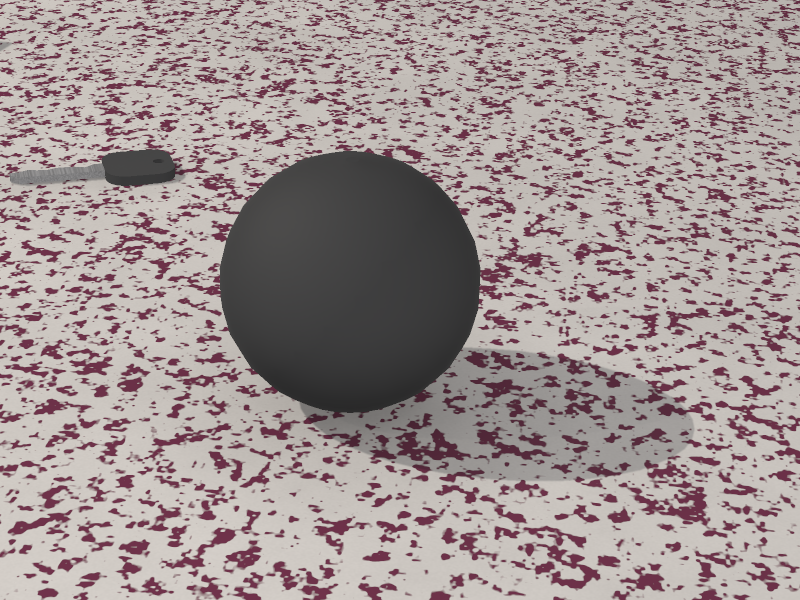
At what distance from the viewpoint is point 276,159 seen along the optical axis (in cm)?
59.0

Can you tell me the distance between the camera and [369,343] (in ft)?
1.289

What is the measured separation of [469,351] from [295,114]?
0.201 metres

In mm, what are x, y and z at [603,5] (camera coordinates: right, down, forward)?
(96, -140, 781)

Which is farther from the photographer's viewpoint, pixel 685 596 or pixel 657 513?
pixel 657 513

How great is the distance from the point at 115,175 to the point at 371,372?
197mm

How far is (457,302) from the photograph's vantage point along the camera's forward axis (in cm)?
40.3

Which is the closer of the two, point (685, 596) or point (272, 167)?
point (685, 596)

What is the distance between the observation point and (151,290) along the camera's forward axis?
49.1cm

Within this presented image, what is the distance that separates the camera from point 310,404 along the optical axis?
0.414m

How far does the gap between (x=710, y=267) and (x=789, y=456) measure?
0.113m

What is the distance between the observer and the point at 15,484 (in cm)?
39.4

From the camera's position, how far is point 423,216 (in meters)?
0.399

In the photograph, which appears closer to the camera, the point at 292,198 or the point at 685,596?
the point at 685,596

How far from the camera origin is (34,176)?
22.11 inches

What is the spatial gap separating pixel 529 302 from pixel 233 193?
12.4 cm

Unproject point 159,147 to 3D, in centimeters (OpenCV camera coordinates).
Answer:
(-8.7, -5.5, 59.7)
